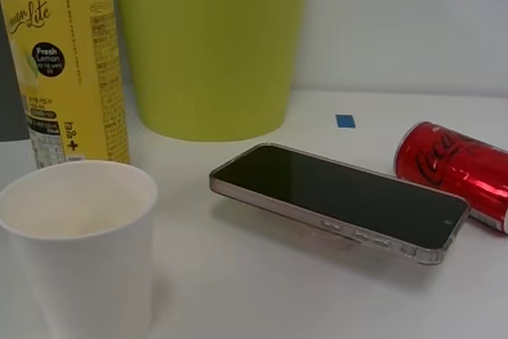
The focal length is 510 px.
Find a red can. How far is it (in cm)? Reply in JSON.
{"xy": [469, 177], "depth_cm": 36.1}
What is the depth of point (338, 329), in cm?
28.1
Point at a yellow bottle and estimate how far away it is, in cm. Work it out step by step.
Pixel: (59, 32)
Opposite edges: (5, 26), (114, 10)
Span in the image = √((114 − 5)² + (26 − 10)²) = 110 px
Actual span ≈ 6.2 cm
Depth = focal length × actual span / span in the image = 510 × 6.2 / 110 = 28.7 cm
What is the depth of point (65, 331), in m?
0.243
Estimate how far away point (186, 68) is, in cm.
44.8
